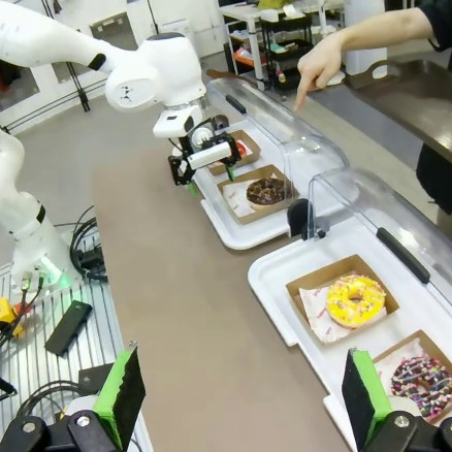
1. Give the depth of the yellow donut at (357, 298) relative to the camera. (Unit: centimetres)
Roughly 56.8 centimetres.
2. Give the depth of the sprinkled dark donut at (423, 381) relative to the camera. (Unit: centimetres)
Roughly 44.5 centimetres.
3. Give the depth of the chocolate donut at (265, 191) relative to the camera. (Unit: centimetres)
Roughly 78.8 centimetres.
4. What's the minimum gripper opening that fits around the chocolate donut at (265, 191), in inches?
Roughly 3.3 inches.
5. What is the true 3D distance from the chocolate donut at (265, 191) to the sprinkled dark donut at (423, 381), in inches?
Roughly 19.7 inches.
